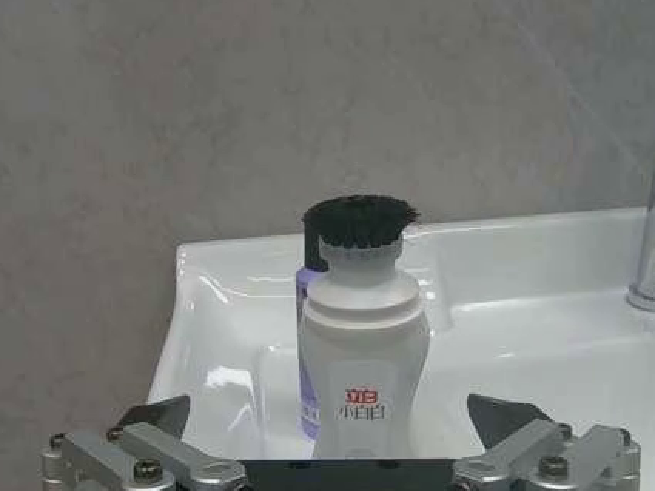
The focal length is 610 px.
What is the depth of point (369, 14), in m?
0.47
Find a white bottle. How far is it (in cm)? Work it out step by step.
Position in the image: (361, 373)
Edge pixels: (299, 327), (429, 327)
Apparent span = 429 − 299 = 130 px
Physical span ≈ 4.1 cm
Distance from the camera = focal length × physical span / apparent span = 610 × 4.1 / 130 = 19.2 cm
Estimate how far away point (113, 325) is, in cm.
52.0
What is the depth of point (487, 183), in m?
0.52
